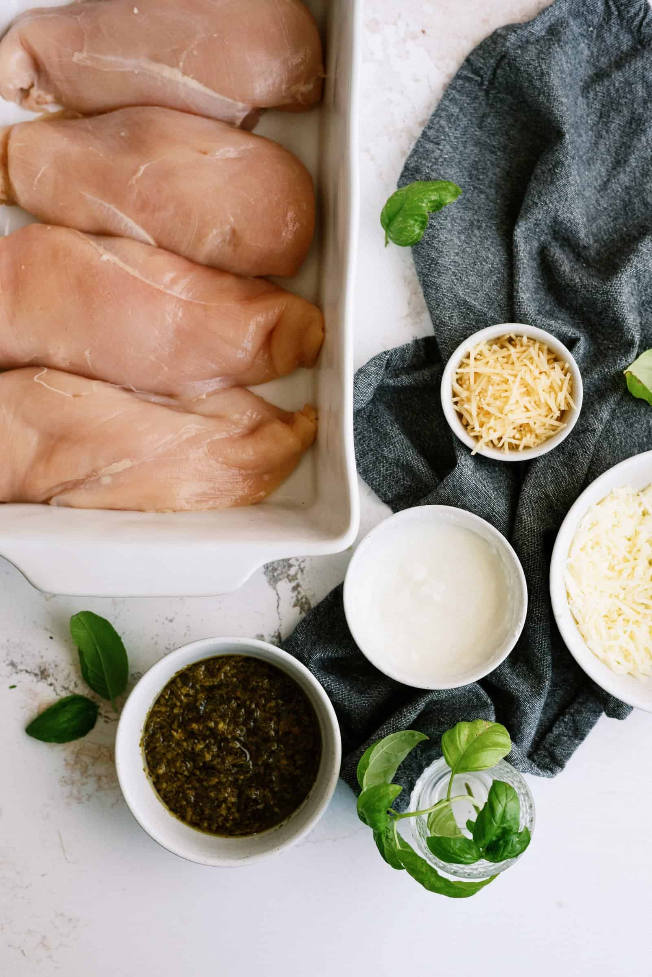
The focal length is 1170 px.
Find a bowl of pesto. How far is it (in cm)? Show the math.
Location: (228, 751)
Edges: (193, 861), (261, 642)
Size in the image = √((261 - 193)² + (861 - 642)²) = 229 px
Physical size ≈ 11.5 cm
Distance = focal length · physical size / size in the image = 1170 · 11.5 / 229 = 58.8 cm
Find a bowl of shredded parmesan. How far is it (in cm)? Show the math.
Location: (511, 392)
Edges: (441, 396), (581, 388)
Size in the image = √((581 - 441)² + (396 - 388)²) = 140 px
Physical size ≈ 7.1 cm
Distance = focal length · physical size / size in the image = 1170 · 7.1 / 140 = 59.3 cm
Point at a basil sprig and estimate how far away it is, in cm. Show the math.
Location: (441, 815)
Edges: (369, 746), (511, 858)
Size in the image = √((511 - 369)² + (858 - 746)²) = 181 px
Physical size ≈ 8.4 cm
Distance = focal length · physical size / size in the image = 1170 · 8.4 / 181 = 54.3 cm
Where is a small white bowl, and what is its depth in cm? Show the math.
Location: (160, 812)
Edges: (217, 638), (222, 865)
Size in the image = √((222 - 217)² + (865 - 638)²) = 227 px
Physical size ≈ 11.2 cm
Distance = focal length · physical size / size in the image = 1170 · 11.2 / 227 = 57.7 cm
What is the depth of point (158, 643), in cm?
61.7
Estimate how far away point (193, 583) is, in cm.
55.4
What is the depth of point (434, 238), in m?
0.61
